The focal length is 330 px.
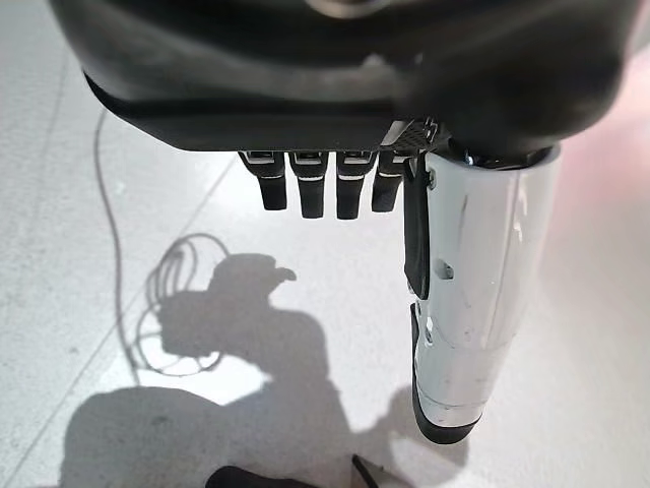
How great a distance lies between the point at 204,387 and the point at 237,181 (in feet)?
0.996

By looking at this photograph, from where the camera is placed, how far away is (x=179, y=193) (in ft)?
1.629

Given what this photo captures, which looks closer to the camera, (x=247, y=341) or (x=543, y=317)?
(x=247, y=341)

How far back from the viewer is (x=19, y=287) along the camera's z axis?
409 millimetres

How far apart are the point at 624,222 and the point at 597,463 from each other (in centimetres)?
54.9

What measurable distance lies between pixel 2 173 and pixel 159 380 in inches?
13.71

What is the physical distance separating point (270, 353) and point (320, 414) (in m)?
0.113

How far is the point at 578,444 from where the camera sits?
23.76 inches

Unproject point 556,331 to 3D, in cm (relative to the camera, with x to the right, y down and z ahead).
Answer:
(44.2, 18.3, 65.7)

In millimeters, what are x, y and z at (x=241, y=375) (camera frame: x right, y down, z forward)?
(-128, 187, 457)

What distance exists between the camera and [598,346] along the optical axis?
680 millimetres

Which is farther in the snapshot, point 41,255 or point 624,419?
point 624,419

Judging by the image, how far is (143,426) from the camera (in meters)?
0.407

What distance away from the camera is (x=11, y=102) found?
0.464m

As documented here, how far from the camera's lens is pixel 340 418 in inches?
19.06

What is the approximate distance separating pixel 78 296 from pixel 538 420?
75.7cm

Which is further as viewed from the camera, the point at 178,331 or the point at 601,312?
the point at 601,312

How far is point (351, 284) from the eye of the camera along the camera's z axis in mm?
545

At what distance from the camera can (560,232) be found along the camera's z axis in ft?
2.396

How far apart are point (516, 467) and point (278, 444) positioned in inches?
16.08

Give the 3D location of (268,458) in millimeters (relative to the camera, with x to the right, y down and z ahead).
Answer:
(-87, 290, 440)
